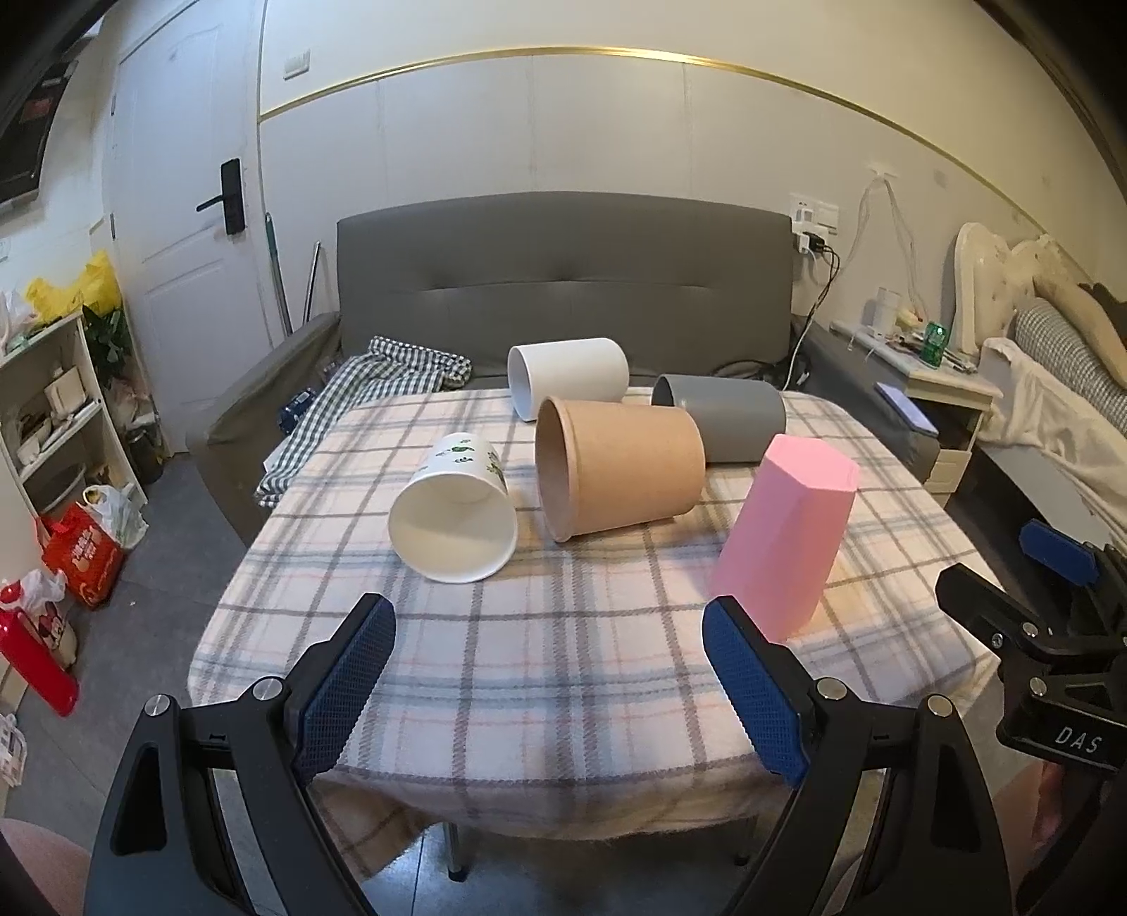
From the camera's viewpoint, should the white cup @ [451, 523] be moved right or left to close the sideways gap to the grey cup @ [737, 415]?
Options: left | right
=> right
Suppose the grey cup @ [737, 415] is pushed on its left side, camera view. Does it slide toward the white cup @ [451, 523]?
Options: yes | no
=> no
